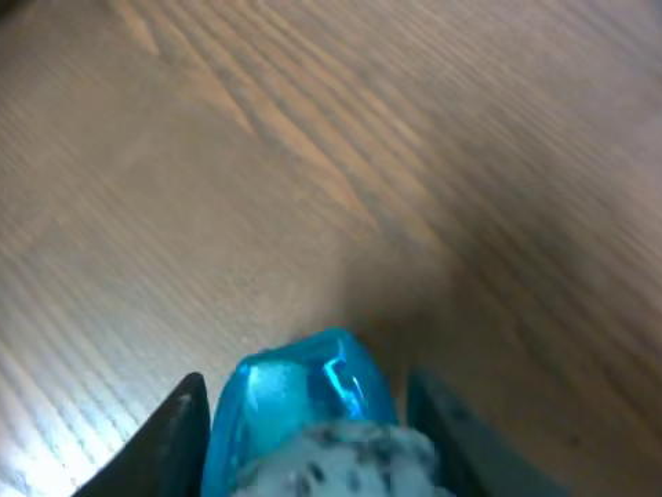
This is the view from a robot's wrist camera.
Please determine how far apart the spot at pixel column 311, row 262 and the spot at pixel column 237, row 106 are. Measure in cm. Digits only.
9.3
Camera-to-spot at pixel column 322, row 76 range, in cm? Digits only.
24.4
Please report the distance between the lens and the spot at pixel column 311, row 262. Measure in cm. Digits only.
21.3
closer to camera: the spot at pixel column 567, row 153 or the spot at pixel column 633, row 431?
spot at pixel column 633, row 431
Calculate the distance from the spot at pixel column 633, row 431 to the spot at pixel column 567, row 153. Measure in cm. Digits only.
13.7
